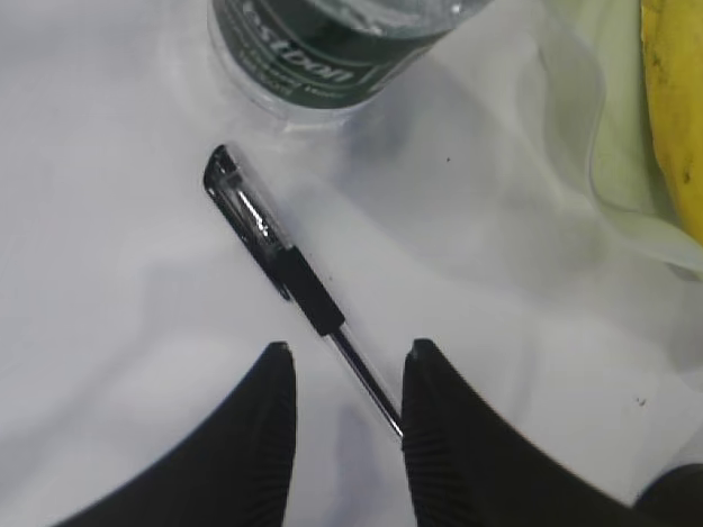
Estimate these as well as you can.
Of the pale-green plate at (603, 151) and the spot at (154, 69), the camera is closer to the spot at (154, 69).
